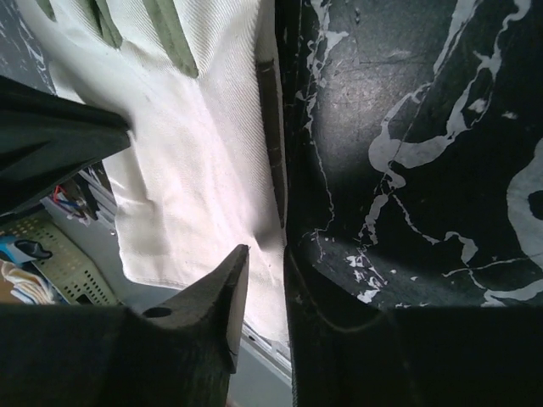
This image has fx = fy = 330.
the spot at (32, 107)/the spot at (377, 114) farther from lens: The spot at (32, 107)
camera range to the spot at (266, 78): 10.8 centimeters
farther target (the spot at (180, 80), the spot at (252, 272)): The spot at (252, 272)
point-to-point distance the spot at (266, 78)–the spot at (252, 272): 11.0 centimeters
closer to viewer the spot at (326, 304) vs the spot at (350, 223): The spot at (326, 304)
